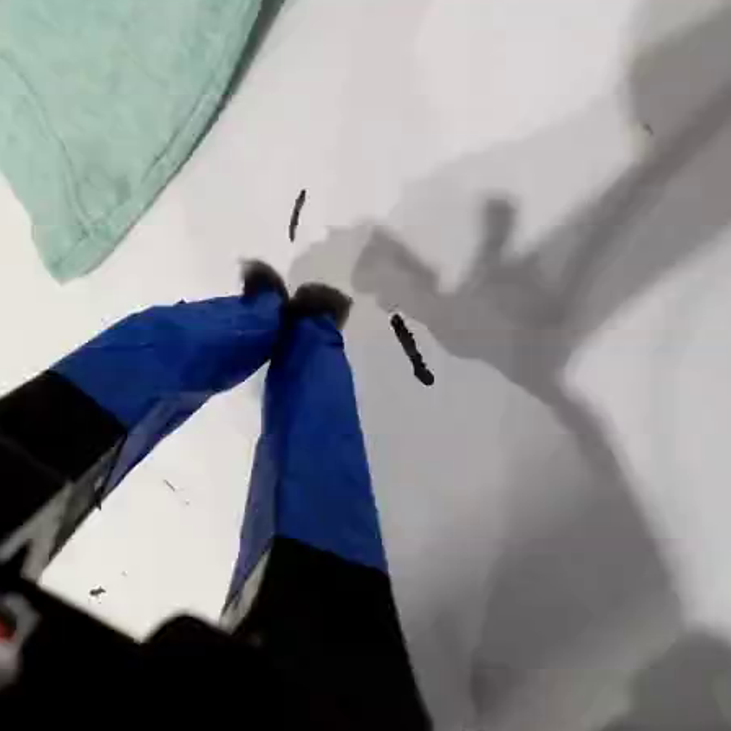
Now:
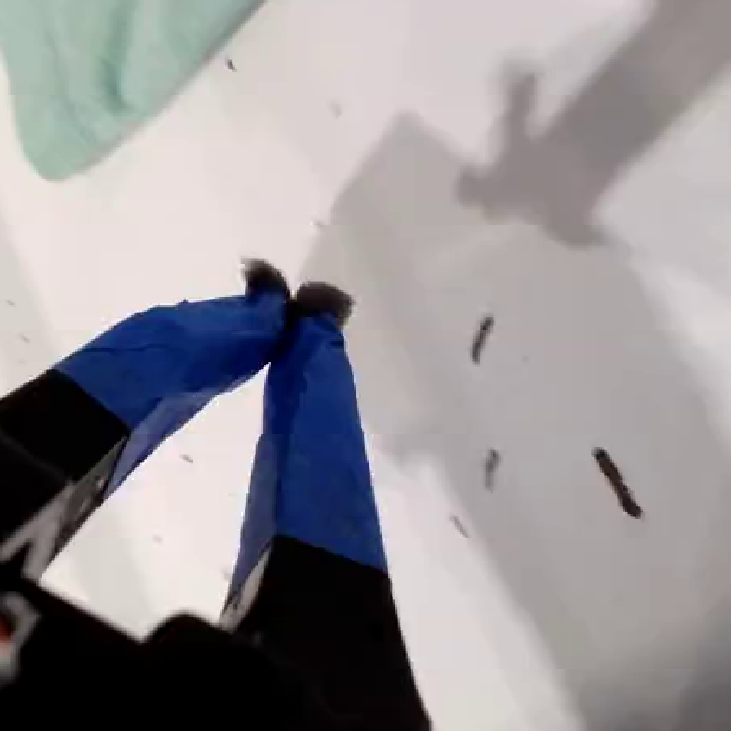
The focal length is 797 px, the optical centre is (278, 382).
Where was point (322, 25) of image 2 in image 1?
out of view
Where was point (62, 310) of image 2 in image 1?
out of view
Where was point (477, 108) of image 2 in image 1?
out of view
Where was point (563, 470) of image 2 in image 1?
[363, 335]
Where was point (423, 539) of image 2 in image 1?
[241, 425]
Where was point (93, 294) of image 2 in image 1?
out of view
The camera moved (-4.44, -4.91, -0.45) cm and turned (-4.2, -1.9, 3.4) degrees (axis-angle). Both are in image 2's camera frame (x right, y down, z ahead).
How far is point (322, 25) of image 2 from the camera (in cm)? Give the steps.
In image 1: out of view, so can't triangulate
Estimated depth: about 21.9 cm
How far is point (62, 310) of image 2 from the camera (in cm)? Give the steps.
In image 1: out of view, so can't triangulate
Estimated depth: about 32.7 cm
